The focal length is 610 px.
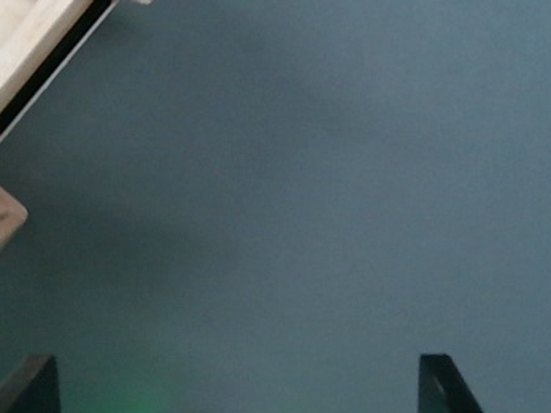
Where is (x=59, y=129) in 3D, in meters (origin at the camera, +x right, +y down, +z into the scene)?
(-0.209, -0.075, 0.585)

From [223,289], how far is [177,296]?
0.048m

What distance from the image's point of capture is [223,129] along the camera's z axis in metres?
0.584

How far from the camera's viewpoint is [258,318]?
65.0cm

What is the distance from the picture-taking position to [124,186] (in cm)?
60.4

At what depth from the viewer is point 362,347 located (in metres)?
0.661

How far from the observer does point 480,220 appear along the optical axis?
0.614 metres

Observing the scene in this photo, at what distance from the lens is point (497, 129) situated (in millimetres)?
584

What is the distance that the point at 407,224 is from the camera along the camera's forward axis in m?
0.616

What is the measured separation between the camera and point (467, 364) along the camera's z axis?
66.7 cm

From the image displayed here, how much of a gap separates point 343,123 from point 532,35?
19.2 cm

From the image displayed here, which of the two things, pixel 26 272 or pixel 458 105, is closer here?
pixel 458 105

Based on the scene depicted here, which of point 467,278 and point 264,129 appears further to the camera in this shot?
point 467,278

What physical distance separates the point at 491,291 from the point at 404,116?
20.8 centimetres

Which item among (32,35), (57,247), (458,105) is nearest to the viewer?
(32,35)

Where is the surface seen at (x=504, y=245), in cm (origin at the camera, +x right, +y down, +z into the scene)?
(23.1, 3.9, 62.3)

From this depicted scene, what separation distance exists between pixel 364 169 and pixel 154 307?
0.260 m

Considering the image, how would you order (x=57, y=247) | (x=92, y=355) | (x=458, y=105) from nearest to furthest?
(x=458, y=105)
(x=57, y=247)
(x=92, y=355)

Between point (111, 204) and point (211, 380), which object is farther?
point (211, 380)

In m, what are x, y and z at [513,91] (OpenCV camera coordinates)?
(0.225, -0.109, 0.572)

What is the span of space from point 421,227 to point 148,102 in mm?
295

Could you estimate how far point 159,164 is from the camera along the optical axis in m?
0.596
